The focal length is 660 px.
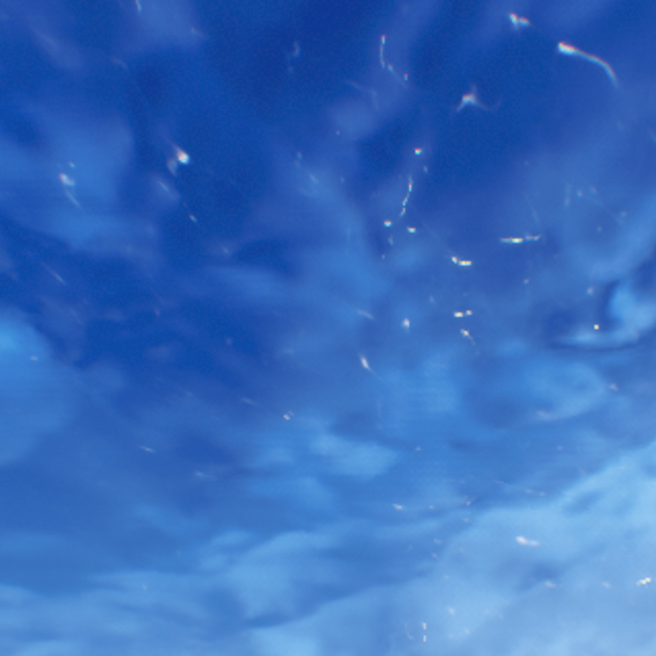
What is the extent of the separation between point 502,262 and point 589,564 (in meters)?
6.96

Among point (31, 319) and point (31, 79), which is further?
point (31, 319)

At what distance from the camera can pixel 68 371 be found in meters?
9.02

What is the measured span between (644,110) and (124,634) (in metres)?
12.3

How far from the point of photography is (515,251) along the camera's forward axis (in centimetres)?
798

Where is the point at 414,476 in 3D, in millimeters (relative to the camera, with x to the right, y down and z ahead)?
(1394, 2379, 10135)

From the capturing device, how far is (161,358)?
890 cm

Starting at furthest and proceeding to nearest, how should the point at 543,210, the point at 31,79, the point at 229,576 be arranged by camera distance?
the point at 229,576 > the point at 543,210 > the point at 31,79

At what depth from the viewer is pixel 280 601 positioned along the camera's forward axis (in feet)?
39.6

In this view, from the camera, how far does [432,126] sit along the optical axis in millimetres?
7238

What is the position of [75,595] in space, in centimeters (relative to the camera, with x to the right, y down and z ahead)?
(-451, 487, 1182)

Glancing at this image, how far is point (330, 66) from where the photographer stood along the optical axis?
6.98 metres

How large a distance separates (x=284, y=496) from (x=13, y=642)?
675 centimetres

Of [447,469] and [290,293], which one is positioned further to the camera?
[447,469]

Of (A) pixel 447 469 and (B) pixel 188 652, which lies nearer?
(A) pixel 447 469

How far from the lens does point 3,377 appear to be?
9083mm

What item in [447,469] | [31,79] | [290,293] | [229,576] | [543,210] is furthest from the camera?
[229,576]

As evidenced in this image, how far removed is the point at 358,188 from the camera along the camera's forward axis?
7613mm

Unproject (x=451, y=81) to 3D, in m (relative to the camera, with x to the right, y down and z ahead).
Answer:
(1.28, -2.35, 7.00)

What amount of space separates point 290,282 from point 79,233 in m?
2.32

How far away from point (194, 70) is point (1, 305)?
3656 mm

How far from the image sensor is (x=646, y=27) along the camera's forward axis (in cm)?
668

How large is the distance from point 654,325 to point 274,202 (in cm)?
515
